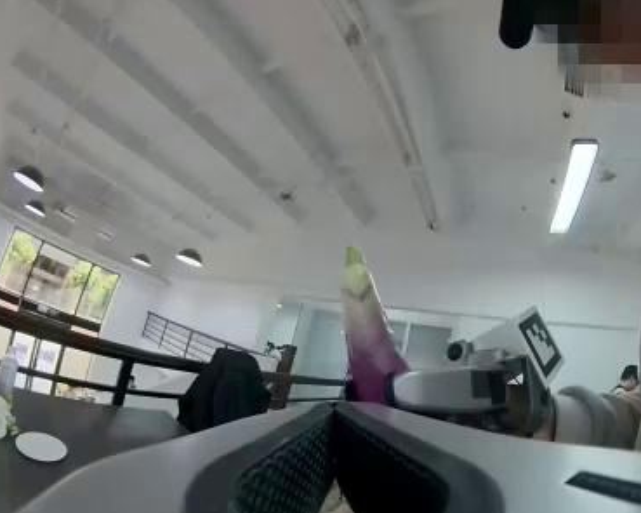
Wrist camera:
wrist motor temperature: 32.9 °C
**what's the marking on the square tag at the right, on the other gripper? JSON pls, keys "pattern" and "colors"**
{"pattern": "blocky fiducial-style marker", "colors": ["black", "white"]}

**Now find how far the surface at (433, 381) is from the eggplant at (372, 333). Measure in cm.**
Roughly 5 centimeters.

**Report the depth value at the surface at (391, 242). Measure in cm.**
Roughly 407 centimeters.

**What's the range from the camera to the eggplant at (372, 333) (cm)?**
Roughly 17 centimeters.

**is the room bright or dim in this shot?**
bright

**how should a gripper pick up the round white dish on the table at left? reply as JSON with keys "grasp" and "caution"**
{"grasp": "pinch the rim from the side", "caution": "keep it level and grip gently"}

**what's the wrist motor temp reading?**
32.9 °C

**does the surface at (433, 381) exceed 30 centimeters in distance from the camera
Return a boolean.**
False

